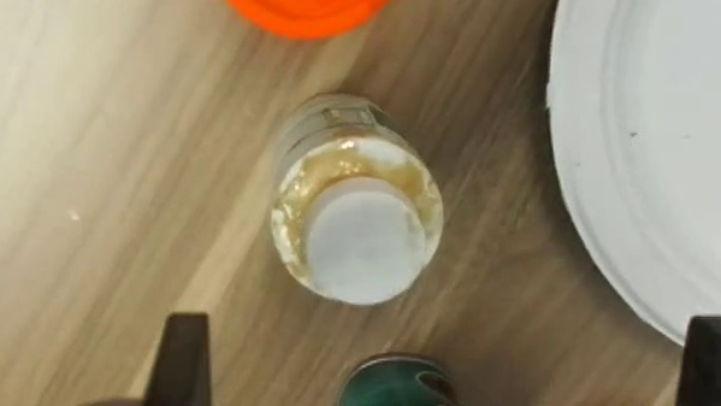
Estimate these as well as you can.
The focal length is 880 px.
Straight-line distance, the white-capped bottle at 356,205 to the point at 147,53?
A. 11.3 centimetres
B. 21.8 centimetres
A. 11.3 centimetres
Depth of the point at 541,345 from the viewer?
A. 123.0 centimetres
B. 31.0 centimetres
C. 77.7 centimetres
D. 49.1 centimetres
B. 31.0 centimetres
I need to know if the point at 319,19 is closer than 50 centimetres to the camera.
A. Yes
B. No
A. Yes
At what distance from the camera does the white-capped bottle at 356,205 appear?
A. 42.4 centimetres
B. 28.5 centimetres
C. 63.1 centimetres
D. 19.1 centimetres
D. 19.1 centimetres
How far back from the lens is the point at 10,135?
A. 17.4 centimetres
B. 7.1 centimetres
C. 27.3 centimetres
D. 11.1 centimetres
C. 27.3 centimetres
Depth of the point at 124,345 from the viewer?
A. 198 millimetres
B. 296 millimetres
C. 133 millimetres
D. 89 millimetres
B. 296 millimetres
